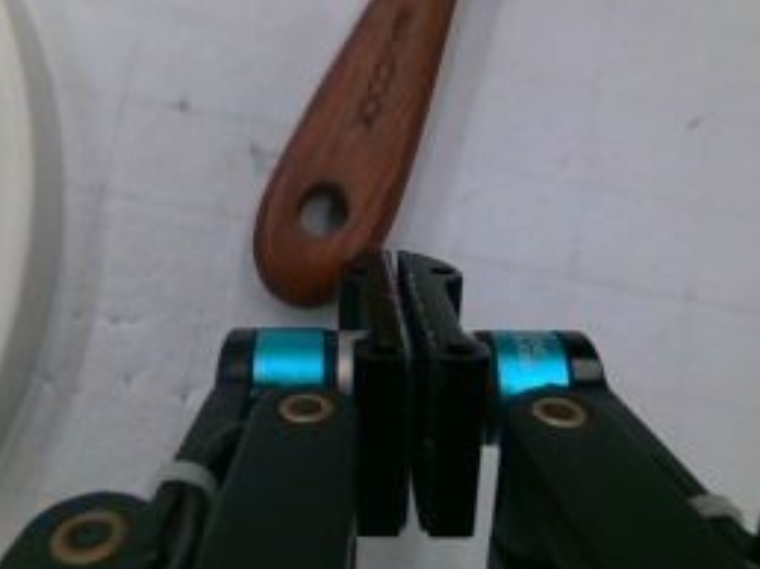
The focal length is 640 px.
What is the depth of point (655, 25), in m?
0.136
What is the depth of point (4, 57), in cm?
11.8
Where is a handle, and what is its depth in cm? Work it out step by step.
Pixel: (343, 166)
Opposite edges: (320, 86), (420, 129)
Size in pixels = sqrt((420 - 320)^2 + (129 - 86)^2) = 109 px
Physical size: about 2.0 cm
Depth = focal length * physical size / size in pixels = 640 * 2.0 / 109 = 11.7 cm
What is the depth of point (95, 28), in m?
0.130
